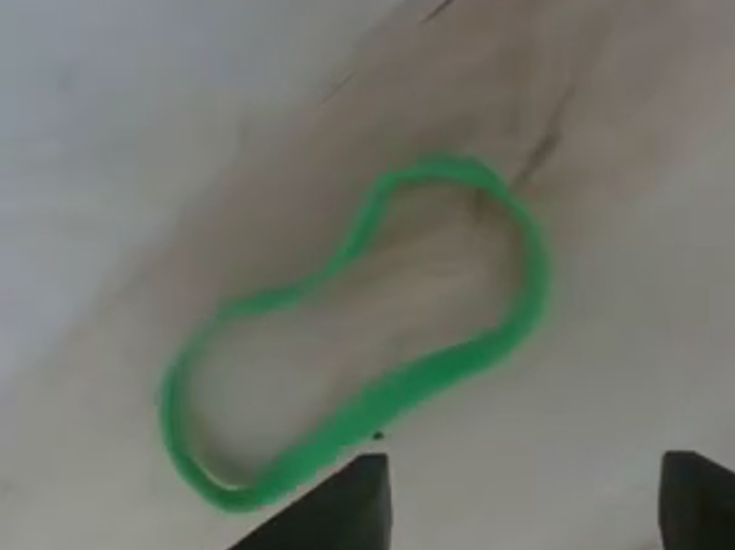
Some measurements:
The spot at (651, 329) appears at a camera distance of 5.0 inches.
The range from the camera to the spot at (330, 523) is 3.1 inches.
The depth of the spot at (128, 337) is 5.1 inches.
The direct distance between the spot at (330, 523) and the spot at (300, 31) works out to 2.6 inches.
